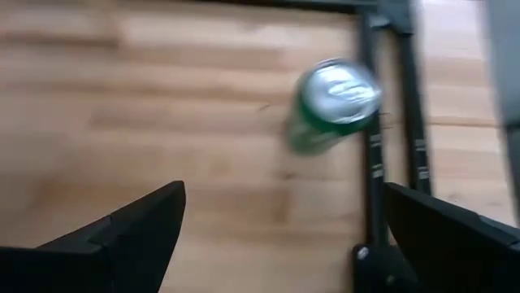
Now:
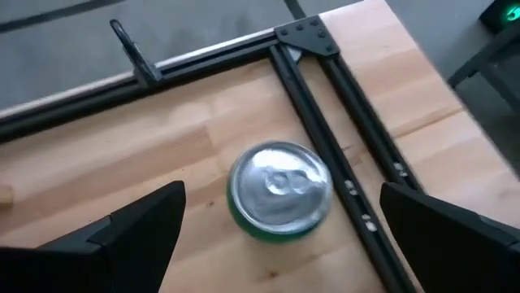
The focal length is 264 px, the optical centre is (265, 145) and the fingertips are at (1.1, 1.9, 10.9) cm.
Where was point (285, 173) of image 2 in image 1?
[345, 85]
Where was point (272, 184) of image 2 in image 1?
[332, 89]
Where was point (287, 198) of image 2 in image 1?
[340, 102]
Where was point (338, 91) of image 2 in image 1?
[401, 67]
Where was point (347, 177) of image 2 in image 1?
[376, 133]
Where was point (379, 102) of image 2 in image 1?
[430, 90]
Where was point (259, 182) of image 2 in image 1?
[322, 86]
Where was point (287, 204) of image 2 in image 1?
[339, 104]
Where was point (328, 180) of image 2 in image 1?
[375, 99]
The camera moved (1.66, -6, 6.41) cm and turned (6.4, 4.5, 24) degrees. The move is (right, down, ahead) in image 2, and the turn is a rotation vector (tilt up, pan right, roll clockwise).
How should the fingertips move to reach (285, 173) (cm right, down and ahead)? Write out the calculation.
In image 1: (345, 85)
Lens distortion: small
Corrected for the turn = (345, 85) rotated by (-6.4, -4.5, -24) degrees = (298, 93)
Disparity in y = 93 - 173 = -80 px
Pixels from centre = 93 - 145 = -52 px
Depth = (focal length * move down - pixels from centre * move ahead) / disparity = (264 * (-6) - (-52) * 6.41) / (-80) = (-1584 - (-333.32)) / (-80) = -1250.68 / (-80) = 15.6 cm
Right of the camera = (x - centre x) * depth / focal length = (285 - 265) * 15.6 / 264 = 1.2 cm
Down from the camera = (y - centre y) * depth / focal length = (173 - 145) * 15.6 / 264 = 1.7 cm
Offset = (right, down, depth) - fingertips = (1.2, 1.7, 15.6) - (1.1, 1.9, 10.9) = (0.1, -0.2, 4.7) cm
Between the fingers? no
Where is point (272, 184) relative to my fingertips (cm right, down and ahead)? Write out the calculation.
In image 1: (332, 89)
Lens distortion: small
Corrected for the turn = (332, 89) rotated by (-6.4, -4.5, -24) degrees = (288, 102)
Disparity in y = 102 - 184 = -82 px
Pixels from centre = 102 - 145 = -43 px
Depth = (focal length * move down - pixels from centre * move ahead) / disparity = (264 * (-6) - (-43) * 6.41) / (-82) = (-1584 - (-275.63)) / (-82) = -1308.37 / (-82) = 16.0 cm
Right of the camera = (x - centre x) * depth / focal length = (272 - 265) * 16.0 / 264 = 0.4 cm
Down from the camera = (y - centre y) * depth / focal length = (184 - 145) * 16.0 / 264 = 2.4 cm
Offset = (right, down, depth) - fingertips = (0.4, 2.4, 16.0) - (1.1, 1.9, 10.9) = (-0.7, 0.5, 5.1) cm
Between the fingers? no
